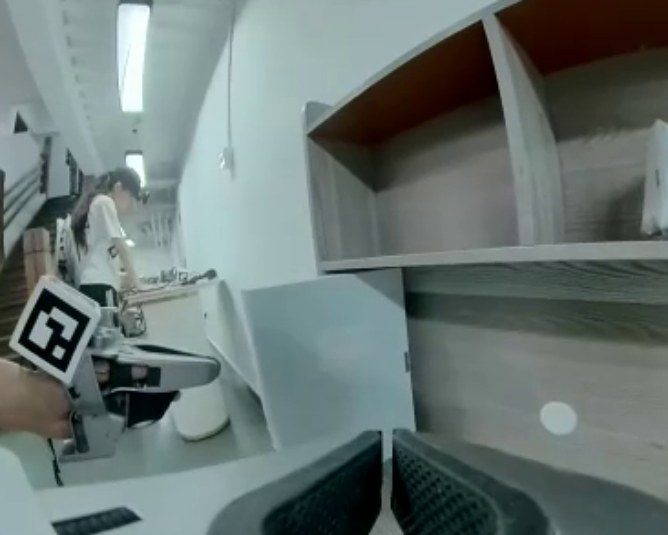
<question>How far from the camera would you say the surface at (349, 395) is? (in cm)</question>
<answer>36.7 cm</answer>
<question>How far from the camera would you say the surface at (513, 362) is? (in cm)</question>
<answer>30.7 cm</answer>
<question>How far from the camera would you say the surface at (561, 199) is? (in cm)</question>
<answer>23.4 cm</answer>
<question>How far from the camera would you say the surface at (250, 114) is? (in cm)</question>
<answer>106.2 cm</answer>
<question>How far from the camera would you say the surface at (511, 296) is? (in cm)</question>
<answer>30.5 cm</answer>
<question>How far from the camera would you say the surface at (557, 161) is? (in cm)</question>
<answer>23.5 cm</answer>
